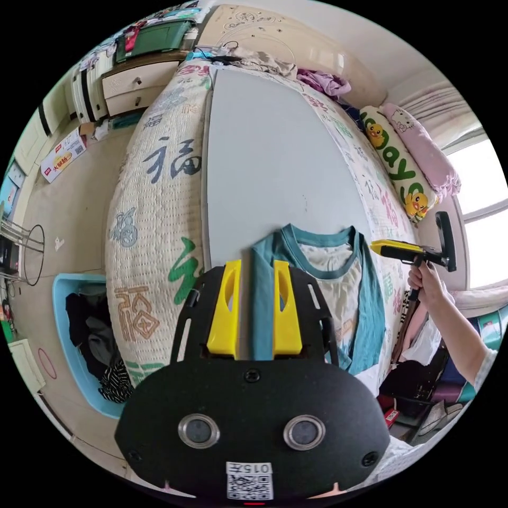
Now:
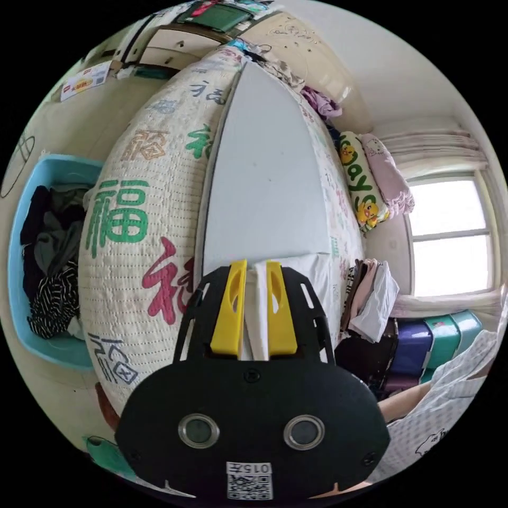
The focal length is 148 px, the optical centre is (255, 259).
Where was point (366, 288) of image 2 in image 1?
[421, 318]
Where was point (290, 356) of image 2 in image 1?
on the gripper
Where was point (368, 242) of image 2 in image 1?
[420, 231]
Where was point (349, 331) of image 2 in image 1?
[400, 363]
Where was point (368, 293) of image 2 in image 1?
[422, 323]
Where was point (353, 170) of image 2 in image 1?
[389, 154]
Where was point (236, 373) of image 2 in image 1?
on the gripper
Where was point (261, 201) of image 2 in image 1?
hidden
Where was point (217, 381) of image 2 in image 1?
on the gripper
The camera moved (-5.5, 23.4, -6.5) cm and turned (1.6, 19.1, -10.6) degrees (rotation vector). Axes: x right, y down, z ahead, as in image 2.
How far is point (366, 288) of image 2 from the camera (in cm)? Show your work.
Match in image 1: (421, 318)
Lens distortion: too large to triangulate
Depth by eye ≈ 62.9 cm
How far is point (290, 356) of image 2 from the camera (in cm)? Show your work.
Match in image 1: it moves with the camera, so can't triangulate
Depth by eye ≈ 6.0 cm
